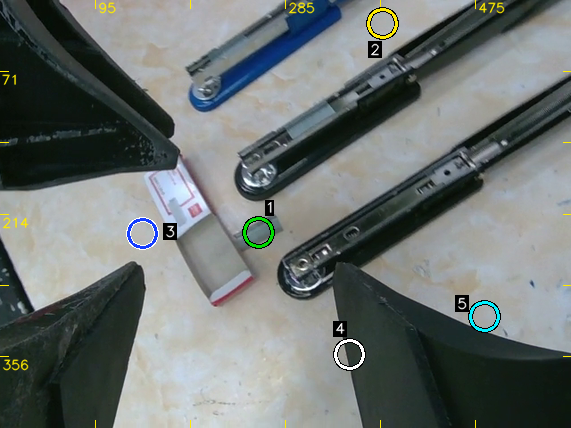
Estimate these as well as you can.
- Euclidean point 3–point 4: 24.7 cm.
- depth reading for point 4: 13.0 cm.
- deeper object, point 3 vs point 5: Point 3.
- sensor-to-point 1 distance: 30.0 cm.
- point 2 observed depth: 33.0 cm.
